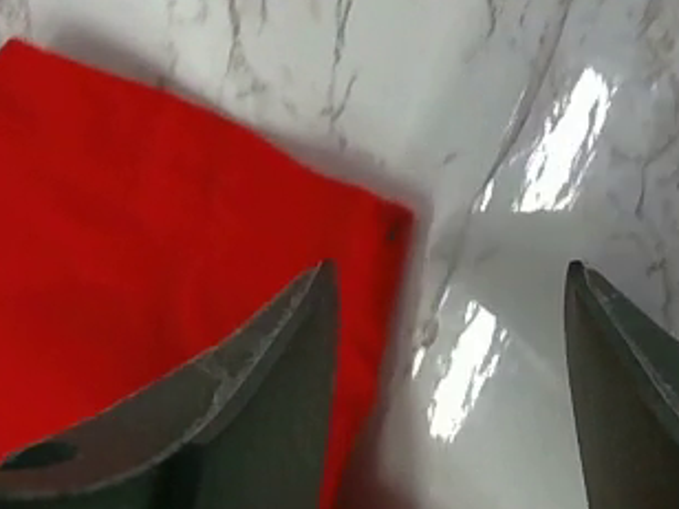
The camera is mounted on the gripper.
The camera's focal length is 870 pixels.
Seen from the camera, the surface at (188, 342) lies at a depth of 19.7 cm.
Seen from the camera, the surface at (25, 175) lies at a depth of 21.7 cm.
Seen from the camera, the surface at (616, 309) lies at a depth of 12.0 cm.
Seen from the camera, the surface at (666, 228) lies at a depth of 13.9 cm.
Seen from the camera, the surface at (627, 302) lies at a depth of 12.3 cm.
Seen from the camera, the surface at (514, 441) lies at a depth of 16.3 cm.
